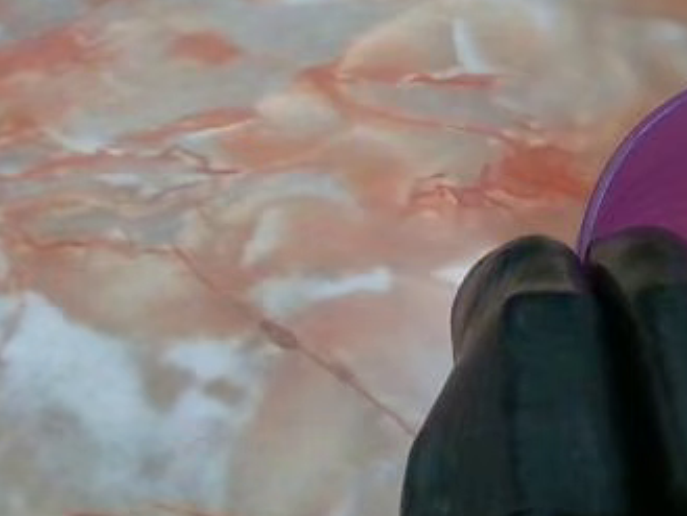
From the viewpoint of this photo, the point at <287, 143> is 27 centimetres away.
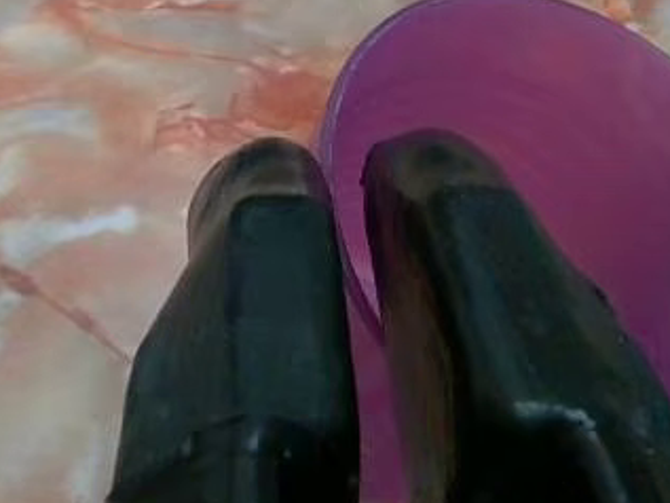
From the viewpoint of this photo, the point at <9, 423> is 18 centimetres away.
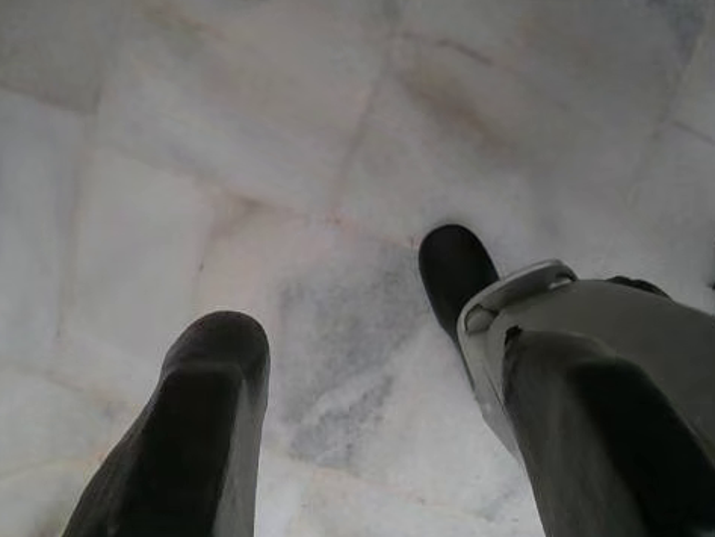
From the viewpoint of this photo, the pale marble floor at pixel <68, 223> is 67 centimetres away.
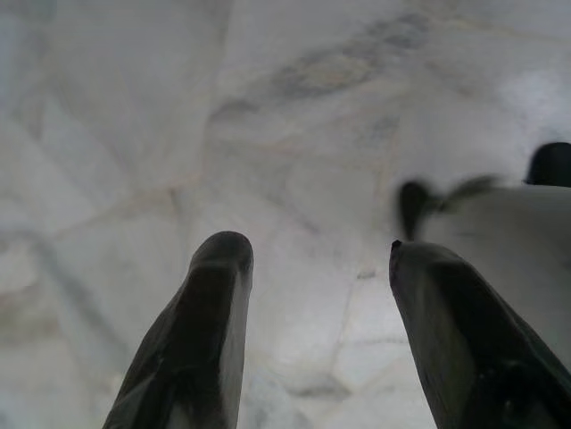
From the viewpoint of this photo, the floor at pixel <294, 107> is 63 centimetres away.
